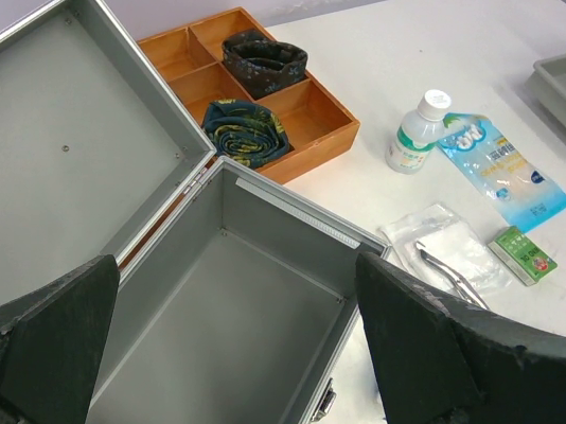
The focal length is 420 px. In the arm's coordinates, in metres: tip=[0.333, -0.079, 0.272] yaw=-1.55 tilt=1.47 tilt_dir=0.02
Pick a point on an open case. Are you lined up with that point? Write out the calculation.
Open case: pixel (234, 370)
Going straight down, the gripper lands at: (234, 393)
Gap right in the picture ≈ 0.000 m
Gap up in the picture ≈ 0.019 m
Picture right, in the arm's axes = (cos(yaw), sin(yaw)) = (cos(-1.55), sin(-1.55)) = (0.021, -1.000)
Picture up, in the arm's axes = (-sin(yaw), cos(yaw)) = (1.000, 0.021)
Move = gap right × picture right + gap up × picture up = 0.000 × (0.021, -1.000) + 0.019 × (1.000, 0.021) = (0.019, 0.000) m
Goal = tip + move = (0.333, -0.079) + (0.019, 0.000) = (0.352, -0.079) m
Length of the move = √(0.019² + 0.000²) = 0.019 m
Lined up (within 0.02 m)? 0.019 < 0.02, so yes
